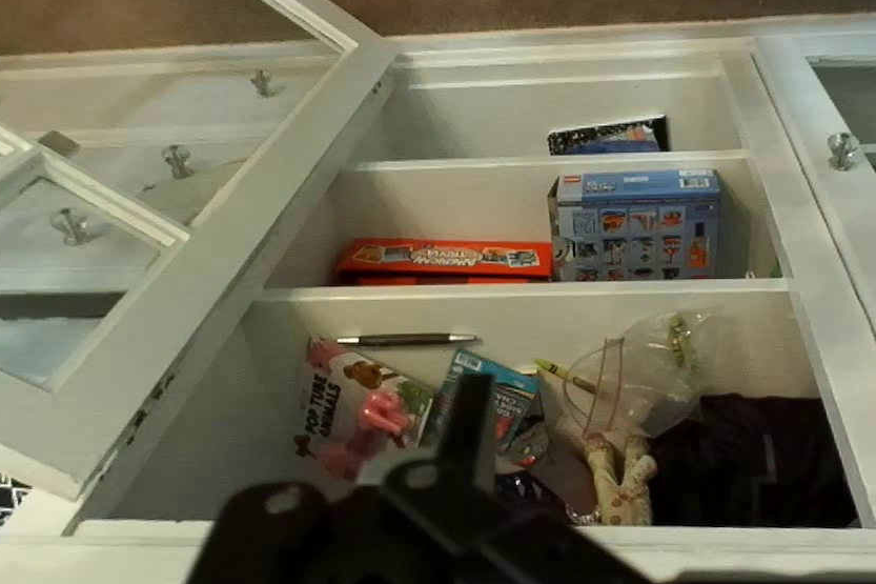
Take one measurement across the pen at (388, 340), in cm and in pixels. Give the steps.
Real span: about 14.0 cm
Opposite edges: (335, 340), (476, 340)
Span in pixels = 476 - 335 = 141 px
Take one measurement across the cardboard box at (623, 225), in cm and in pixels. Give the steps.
Real span: about 19.6 cm
Opposite edges: (553, 228), (719, 223)
Span in pixels = sqrt((719 - 553)^2 + (228 - 223)^2) = 166 px
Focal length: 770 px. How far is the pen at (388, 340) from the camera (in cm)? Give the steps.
Depth = focal length * real span / span in pixels = 770 * 14.0 / 141 = 76.5 cm
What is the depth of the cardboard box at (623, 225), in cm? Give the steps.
Depth = focal length * real span / span in pixels = 770 * 19.6 / 166 = 90.9 cm
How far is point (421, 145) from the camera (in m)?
1.26
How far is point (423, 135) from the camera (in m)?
1.25
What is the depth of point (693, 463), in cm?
72.7
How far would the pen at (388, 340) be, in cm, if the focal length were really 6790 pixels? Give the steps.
Depth = focal length * real span / span in pixels = 6790 * 14.0 / 141 = 674.2 cm
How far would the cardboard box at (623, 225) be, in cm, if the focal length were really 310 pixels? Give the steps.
Depth = focal length * real span / span in pixels = 310 * 19.6 / 166 = 36.6 cm
